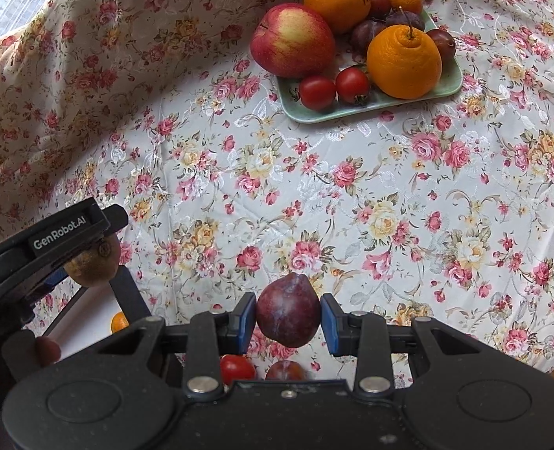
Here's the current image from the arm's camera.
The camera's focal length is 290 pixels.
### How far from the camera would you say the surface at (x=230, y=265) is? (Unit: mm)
267mm

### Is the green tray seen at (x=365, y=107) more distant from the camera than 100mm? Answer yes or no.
yes

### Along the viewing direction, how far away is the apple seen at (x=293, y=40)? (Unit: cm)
20.1cm

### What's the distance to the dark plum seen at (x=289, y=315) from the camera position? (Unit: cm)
11.2cm

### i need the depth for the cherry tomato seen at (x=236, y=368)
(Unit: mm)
235mm

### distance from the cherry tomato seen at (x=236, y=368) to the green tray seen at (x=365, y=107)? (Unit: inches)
10.2in

